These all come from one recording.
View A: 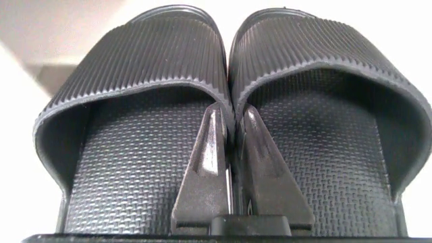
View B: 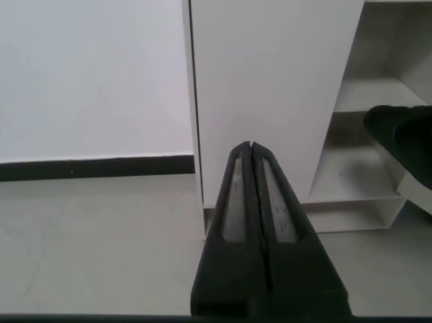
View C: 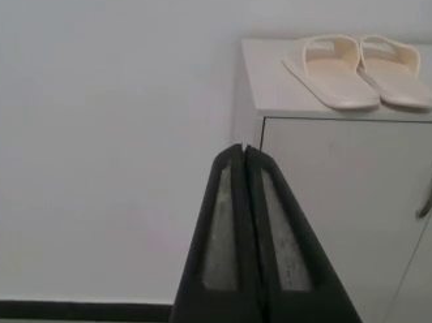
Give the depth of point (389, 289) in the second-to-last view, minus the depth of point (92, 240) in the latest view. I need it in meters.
-0.237 meters.
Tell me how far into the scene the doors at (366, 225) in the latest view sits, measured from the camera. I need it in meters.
0.531 meters.
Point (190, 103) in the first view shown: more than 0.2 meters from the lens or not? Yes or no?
No.
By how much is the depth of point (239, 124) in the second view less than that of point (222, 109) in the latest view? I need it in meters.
0.244 meters.
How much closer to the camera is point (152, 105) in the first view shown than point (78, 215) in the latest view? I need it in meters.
0.665 meters.
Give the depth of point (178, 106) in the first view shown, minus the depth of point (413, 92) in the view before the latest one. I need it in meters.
-0.420 meters.
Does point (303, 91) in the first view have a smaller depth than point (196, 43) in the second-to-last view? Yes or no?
Yes.
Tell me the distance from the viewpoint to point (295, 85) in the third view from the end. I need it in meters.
0.146 meters.
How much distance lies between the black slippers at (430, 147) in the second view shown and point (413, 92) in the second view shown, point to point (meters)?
0.273 meters.
